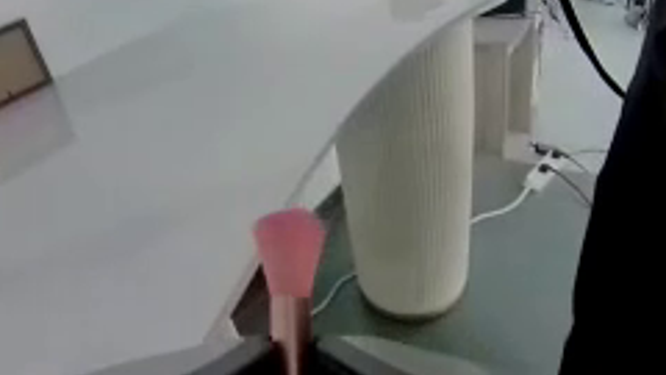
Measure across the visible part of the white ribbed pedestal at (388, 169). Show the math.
Physical size ≈ 23.3 cm
Opposite edges: (342, 169), (470, 169)
Size in the image = 470 - 342 = 128 px
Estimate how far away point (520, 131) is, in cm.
165.0
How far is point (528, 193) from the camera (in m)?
1.109
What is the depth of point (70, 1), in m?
0.661
